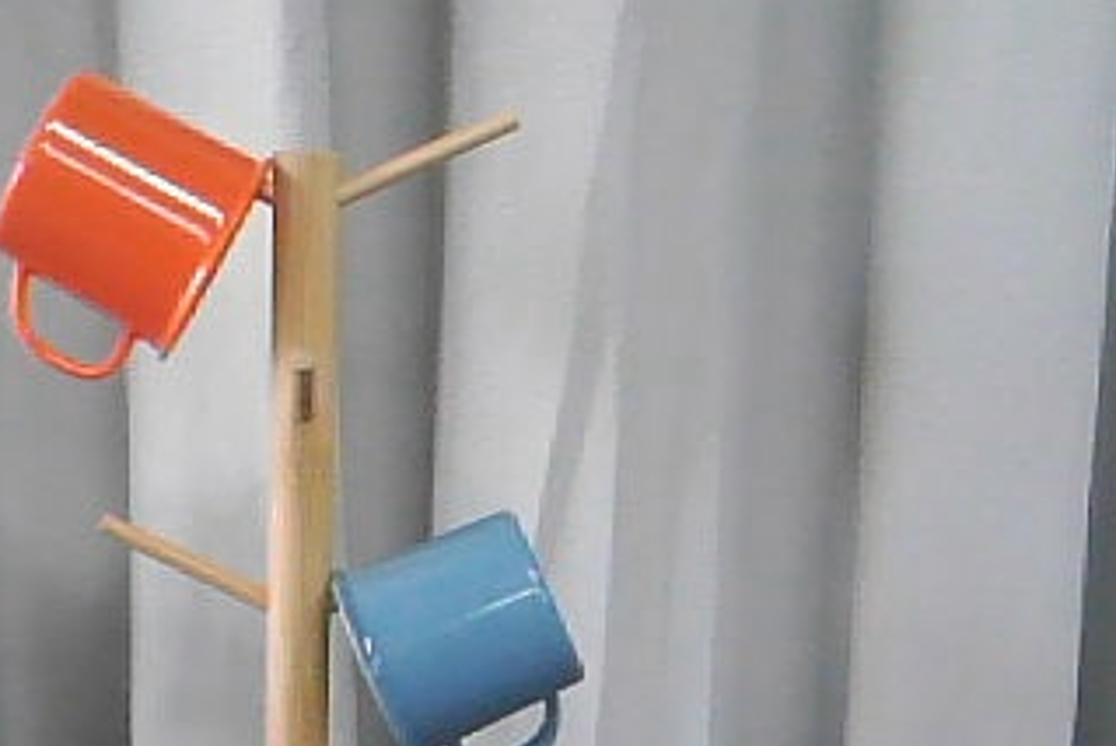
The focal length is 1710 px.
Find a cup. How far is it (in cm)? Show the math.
Location: (460, 635)
Opposite edges: (375, 694), (558, 616)
Apparent span = sqrt((558 - 375)**2 + (694 - 616)**2) = 199 px
Actual span ~ 6.6 cm
Distance from the camera = focal length * actual span / apparent span = 1710 * 6.6 / 199 = 56.7 cm
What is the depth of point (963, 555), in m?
0.707
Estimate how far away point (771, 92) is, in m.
0.671
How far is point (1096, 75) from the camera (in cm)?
64.3
